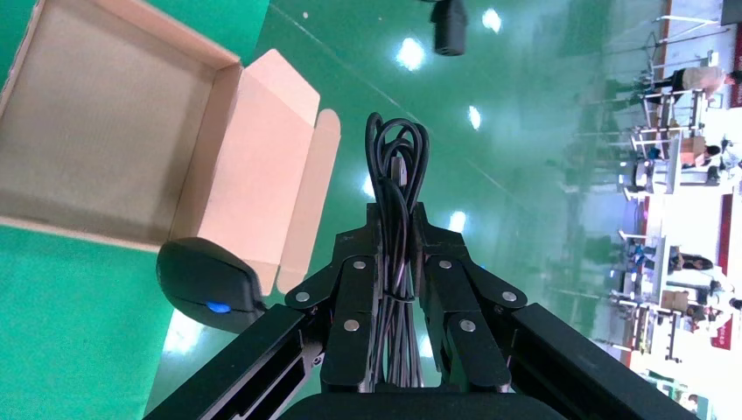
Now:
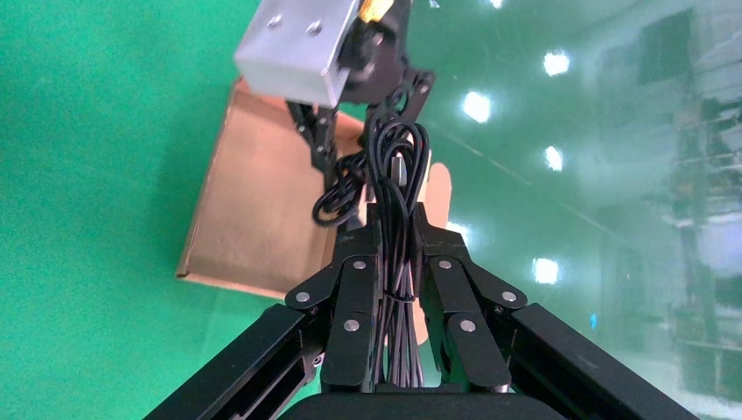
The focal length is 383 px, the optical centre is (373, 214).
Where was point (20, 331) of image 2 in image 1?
out of view
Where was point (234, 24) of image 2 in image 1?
out of view
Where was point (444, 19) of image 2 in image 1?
out of view
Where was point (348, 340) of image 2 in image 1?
on the gripper
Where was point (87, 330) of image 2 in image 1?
out of view
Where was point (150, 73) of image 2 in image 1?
out of view
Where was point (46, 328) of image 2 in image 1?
out of view
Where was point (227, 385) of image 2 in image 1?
on the gripper
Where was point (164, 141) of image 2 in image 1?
out of view
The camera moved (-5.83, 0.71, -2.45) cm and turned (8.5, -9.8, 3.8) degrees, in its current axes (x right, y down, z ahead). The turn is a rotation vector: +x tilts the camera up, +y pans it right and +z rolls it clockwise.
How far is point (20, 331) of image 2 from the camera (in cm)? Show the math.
In image 1: out of view, so can't triangulate
Depth by eye ≈ 32.7 cm
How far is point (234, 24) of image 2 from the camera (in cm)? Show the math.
In image 1: out of view, so can't triangulate
Depth by eye ≈ 46.6 cm
